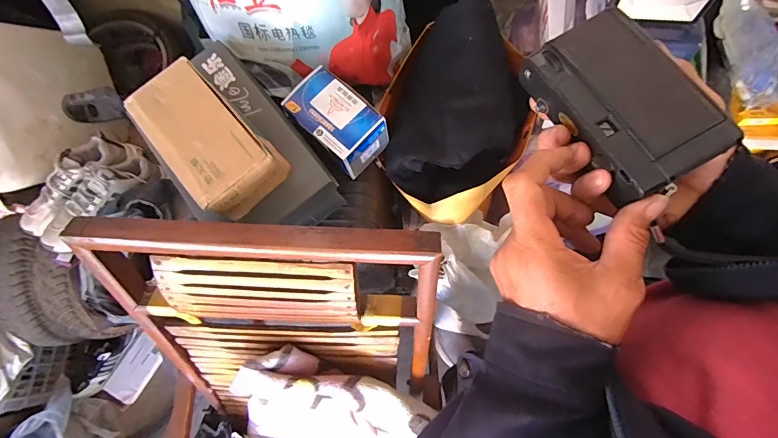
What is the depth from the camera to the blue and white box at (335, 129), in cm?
60.8
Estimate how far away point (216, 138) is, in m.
0.487
